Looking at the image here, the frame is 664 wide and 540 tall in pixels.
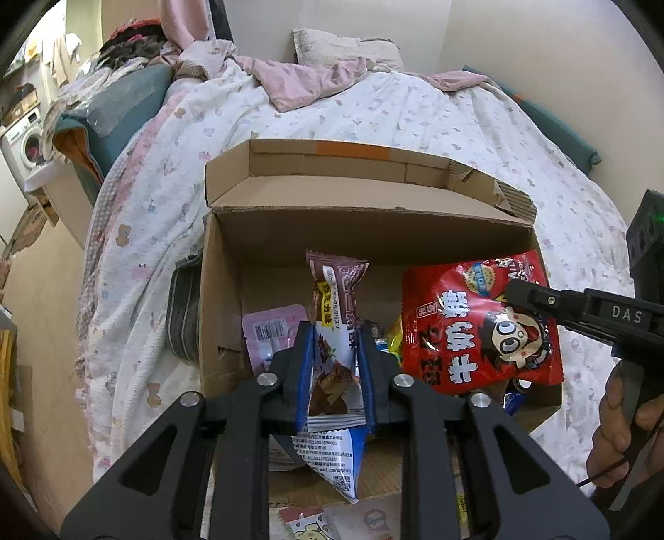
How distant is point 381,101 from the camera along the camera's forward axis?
1.959 feet

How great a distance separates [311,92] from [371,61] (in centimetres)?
29.7

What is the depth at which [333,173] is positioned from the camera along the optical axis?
31.8 centimetres

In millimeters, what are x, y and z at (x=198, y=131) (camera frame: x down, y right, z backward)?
(-236, -234, -356)

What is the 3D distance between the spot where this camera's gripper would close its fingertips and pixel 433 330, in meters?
0.079

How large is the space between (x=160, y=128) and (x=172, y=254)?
8.17 inches

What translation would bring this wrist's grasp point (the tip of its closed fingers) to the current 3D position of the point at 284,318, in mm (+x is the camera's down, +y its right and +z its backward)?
(12, -44, -97)

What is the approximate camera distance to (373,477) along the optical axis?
0.412 feet

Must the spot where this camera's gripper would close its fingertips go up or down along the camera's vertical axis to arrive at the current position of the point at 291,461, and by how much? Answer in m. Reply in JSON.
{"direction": "down", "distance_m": 0.095}

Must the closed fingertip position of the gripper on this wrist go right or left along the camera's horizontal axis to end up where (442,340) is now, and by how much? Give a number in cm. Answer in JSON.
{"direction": "right", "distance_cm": 7.5}

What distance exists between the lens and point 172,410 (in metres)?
0.057

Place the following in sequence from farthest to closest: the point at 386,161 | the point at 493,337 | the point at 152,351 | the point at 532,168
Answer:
the point at 532,168
the point at 386,161
the point at 152,351
the point at 493,337

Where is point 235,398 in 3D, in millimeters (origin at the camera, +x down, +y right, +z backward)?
(40, -30, -66)

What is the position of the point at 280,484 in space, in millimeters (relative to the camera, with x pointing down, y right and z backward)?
(143, -35, -121)

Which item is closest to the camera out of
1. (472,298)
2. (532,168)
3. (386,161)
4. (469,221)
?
(472,298)

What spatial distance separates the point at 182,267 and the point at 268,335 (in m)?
0.101

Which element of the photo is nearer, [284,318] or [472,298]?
[472,298]

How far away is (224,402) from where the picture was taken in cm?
6.7

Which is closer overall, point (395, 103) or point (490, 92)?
point (395, 103)

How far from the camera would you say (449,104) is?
78.2 cm

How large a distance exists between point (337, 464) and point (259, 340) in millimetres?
131

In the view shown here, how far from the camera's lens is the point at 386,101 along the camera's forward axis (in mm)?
597

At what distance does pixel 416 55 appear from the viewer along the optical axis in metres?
1.160

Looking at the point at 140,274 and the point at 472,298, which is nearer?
the point at 472,298

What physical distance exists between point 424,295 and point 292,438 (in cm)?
13.3

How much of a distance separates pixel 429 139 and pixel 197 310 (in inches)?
22.31

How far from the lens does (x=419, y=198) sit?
0.206 m
